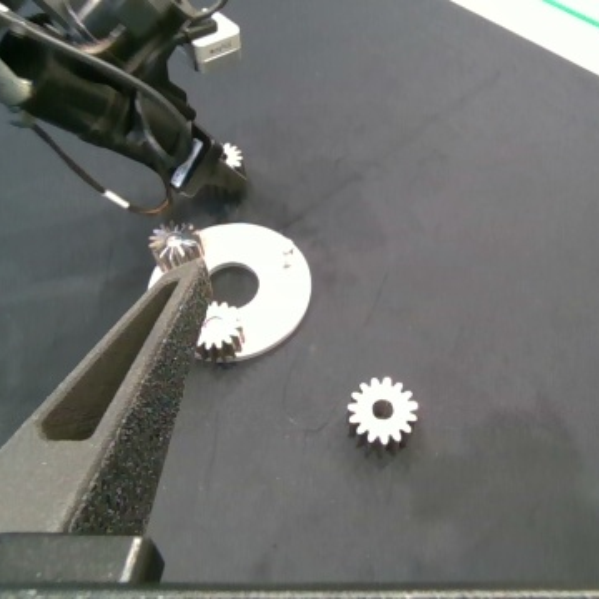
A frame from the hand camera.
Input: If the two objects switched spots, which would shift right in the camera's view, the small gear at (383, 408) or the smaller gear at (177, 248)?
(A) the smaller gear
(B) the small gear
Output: (A)
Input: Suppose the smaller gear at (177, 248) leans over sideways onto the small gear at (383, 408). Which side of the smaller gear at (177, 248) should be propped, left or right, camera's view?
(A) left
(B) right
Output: (B)
